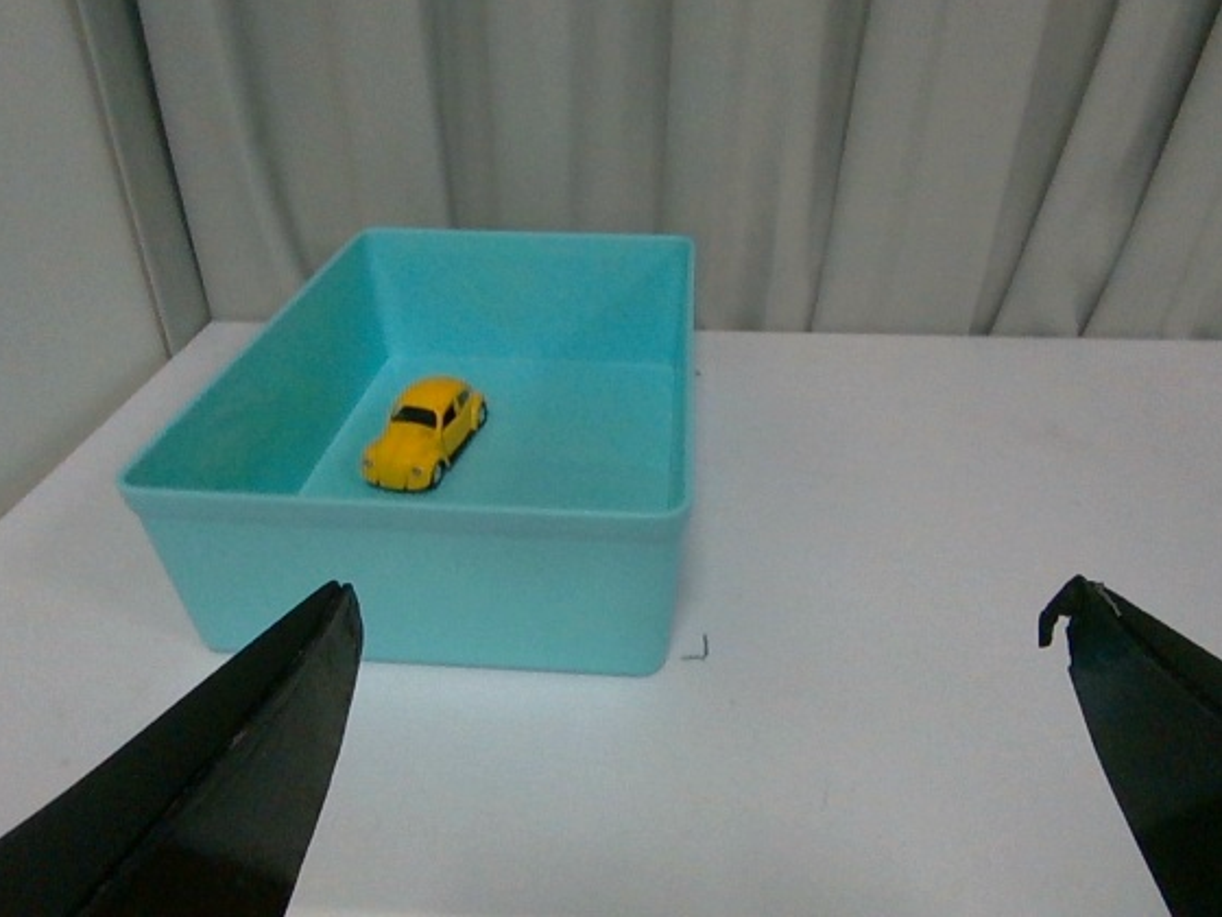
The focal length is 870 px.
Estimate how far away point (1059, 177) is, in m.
0.607
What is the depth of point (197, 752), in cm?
7.1
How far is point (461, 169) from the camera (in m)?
0.626
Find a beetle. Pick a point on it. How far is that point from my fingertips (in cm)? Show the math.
Where the fingertips would meet: pixel (695, 589), depth ≈ 10.2 cm
Beetle: pixel (426, 433), depth ≈ 51.2 cm
Forward = object depth - fingertip depth = 51.2 - 10.2 = 41.0 cm
Right of the fingertips ≈ -12.2 cm
Down from the fingertips ≈ -0.5 cm
Straight-line distance = sqrt(forward^2 + right^2 + down^2) = sqrt(41.0^2 + (-12.2)^2 + (-0.5)^2) = 42.8 cm
